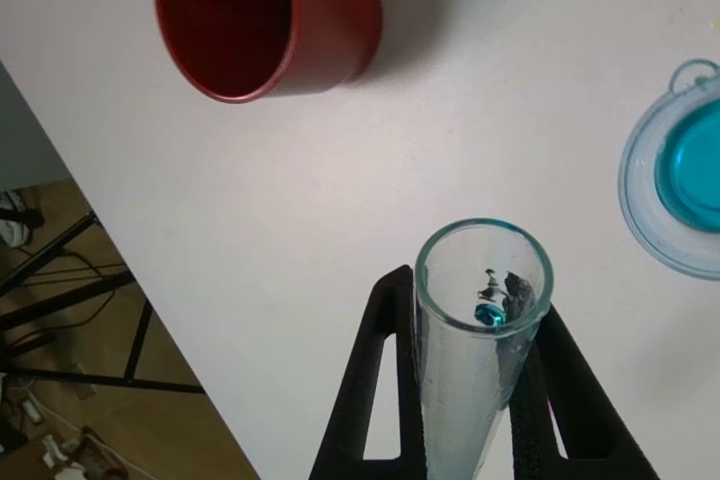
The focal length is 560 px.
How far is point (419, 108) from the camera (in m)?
0.321
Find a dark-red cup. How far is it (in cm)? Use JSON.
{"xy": [253, 48], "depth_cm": 30.9}
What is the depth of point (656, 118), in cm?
23.5
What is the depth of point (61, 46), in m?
0.423
